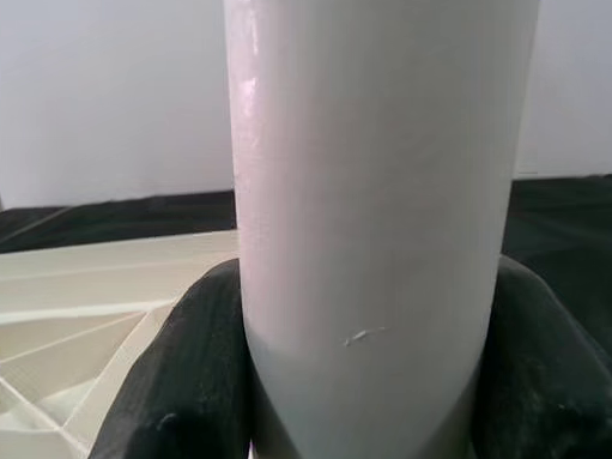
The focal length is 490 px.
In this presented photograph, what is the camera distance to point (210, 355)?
62 millimetres

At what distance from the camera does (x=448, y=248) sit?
0.186 feet

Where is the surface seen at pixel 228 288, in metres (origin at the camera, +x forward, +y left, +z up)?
(0.073, 0.012, -0.009)

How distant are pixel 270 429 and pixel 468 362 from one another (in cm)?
2.9

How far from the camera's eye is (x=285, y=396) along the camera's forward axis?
6.5 cm

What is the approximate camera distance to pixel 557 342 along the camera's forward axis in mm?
60

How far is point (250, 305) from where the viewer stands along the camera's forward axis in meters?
0.065

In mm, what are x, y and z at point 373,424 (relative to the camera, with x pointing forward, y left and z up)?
(62, -9, -25)

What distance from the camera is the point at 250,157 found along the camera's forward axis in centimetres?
6.1

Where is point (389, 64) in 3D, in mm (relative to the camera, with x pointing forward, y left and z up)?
(52, -9, 18)

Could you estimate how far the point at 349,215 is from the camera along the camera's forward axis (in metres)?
0.055

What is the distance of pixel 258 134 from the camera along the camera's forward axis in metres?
0.059

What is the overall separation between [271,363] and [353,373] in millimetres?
12

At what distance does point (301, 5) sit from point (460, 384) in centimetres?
5.1

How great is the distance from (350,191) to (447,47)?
0.019 meters

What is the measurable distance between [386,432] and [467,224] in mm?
29

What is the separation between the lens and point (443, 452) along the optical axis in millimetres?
67
